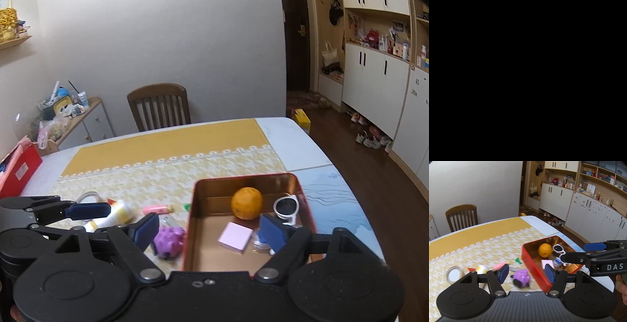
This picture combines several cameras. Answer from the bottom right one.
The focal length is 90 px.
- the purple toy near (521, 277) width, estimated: 5.2 centimeters
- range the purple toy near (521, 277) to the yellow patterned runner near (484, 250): 21.9 centimeters
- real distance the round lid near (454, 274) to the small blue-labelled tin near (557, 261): 38.5 centimeters
